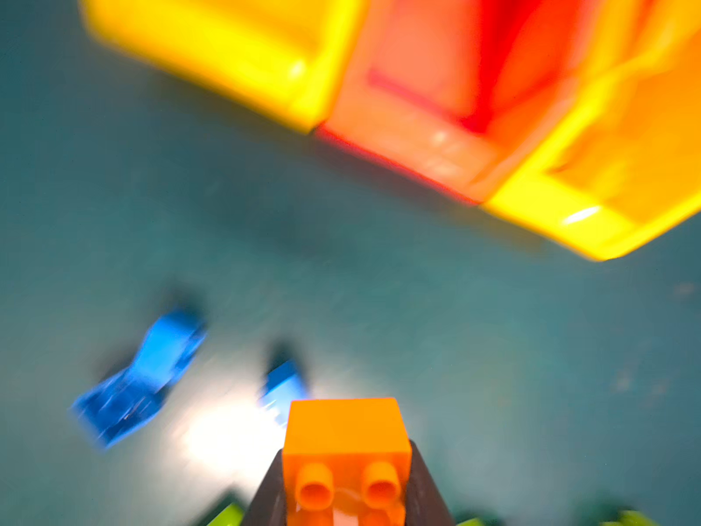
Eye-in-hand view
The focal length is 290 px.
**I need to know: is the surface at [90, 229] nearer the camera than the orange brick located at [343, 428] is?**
No.

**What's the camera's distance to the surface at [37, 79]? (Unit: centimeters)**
16.9

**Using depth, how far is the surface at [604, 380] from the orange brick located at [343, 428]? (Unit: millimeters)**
330

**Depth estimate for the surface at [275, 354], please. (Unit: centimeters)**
20.6

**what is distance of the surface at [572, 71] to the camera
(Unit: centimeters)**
15.7

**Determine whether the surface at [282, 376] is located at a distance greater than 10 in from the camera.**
No.

